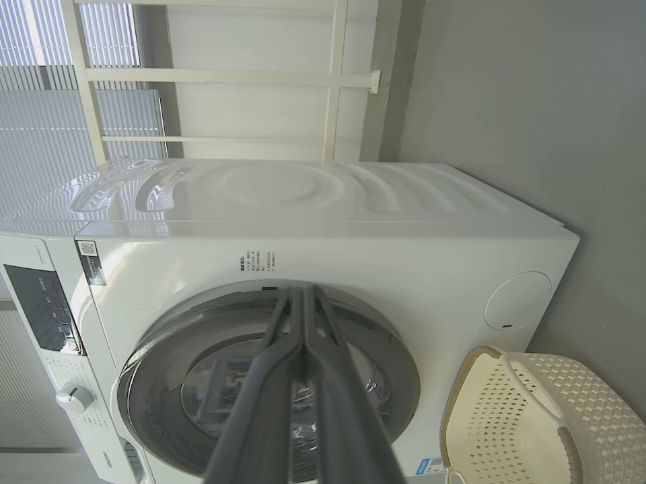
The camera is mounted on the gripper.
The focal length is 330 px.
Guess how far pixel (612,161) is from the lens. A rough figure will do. Roughly 414 millimetres.
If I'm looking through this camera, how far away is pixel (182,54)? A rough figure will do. I'd say 873 millimetres.
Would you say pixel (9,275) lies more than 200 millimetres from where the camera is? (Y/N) Y
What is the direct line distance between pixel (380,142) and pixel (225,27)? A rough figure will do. Close to 530 millimetres.
